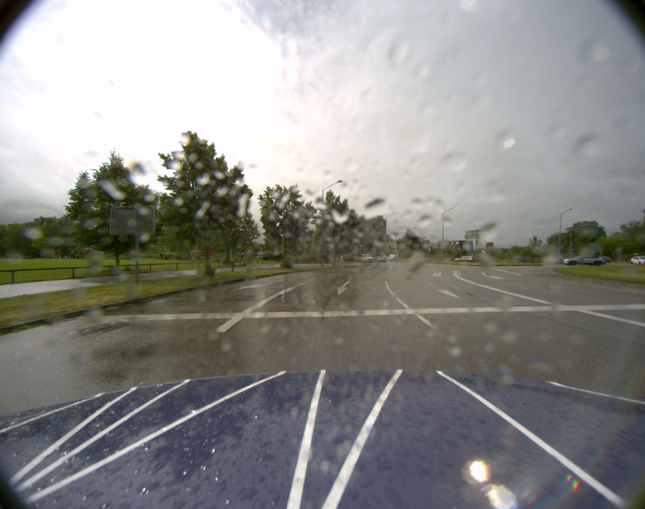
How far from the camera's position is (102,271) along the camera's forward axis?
57.2ft

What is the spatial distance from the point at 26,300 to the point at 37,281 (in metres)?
5.73

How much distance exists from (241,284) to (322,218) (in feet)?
55.1

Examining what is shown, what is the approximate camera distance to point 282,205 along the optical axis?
23.2 m

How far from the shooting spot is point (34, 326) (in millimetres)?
5176

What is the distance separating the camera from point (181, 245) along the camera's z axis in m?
42.8

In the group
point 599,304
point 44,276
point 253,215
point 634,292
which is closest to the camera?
point 599,304

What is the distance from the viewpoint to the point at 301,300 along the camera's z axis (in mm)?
8174

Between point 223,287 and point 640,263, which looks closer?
point 223,287

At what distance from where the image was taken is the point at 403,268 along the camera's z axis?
91.7 ft

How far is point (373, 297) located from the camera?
899cm

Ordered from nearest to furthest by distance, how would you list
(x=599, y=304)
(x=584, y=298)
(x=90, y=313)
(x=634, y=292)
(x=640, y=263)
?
(x=90, y=313)
(x=599, y=304)
(x=584, y=298)
(x=634, y=292)
(x=640, y=263)

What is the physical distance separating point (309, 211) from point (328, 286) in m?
11.8

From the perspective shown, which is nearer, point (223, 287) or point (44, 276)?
point (223, 287)

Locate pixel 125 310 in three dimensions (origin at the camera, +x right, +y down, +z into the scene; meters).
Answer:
(-6.20, 1.66, 7.06)

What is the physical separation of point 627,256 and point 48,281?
11482 centimetres

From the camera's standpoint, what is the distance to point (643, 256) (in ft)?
196

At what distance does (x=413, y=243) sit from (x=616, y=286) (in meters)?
63.5

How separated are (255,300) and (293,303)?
1.59m

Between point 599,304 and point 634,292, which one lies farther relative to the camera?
point 634,292

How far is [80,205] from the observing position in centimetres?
1509

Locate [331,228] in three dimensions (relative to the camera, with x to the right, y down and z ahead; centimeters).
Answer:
(109, -403, 3157)

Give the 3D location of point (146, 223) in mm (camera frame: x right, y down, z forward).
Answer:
(-6912, -1295, 8850)
